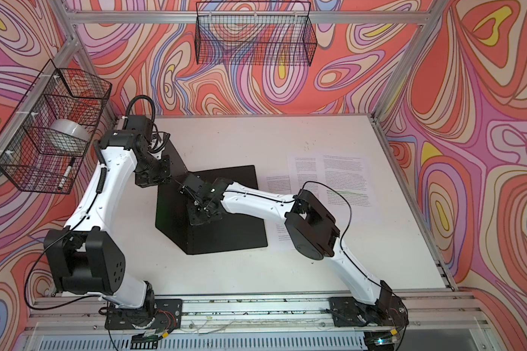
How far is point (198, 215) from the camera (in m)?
0.82
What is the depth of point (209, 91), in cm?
118.9
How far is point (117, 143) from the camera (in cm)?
55.9
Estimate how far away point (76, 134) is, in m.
0.74
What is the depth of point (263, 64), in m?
1.10
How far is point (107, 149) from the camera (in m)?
0.55
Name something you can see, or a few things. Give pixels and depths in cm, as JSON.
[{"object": "white RAY file folder", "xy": [249, 230], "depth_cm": 90.1}, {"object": "white tape roll", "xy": [71, 127], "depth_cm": 75.2}, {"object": "paper sheet pink highlight", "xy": [278, 183], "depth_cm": 102.0}, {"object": "paper sheet", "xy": [306, 172], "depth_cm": 105.6}]
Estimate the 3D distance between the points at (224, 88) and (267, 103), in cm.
21.0
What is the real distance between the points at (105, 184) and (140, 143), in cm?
12.8
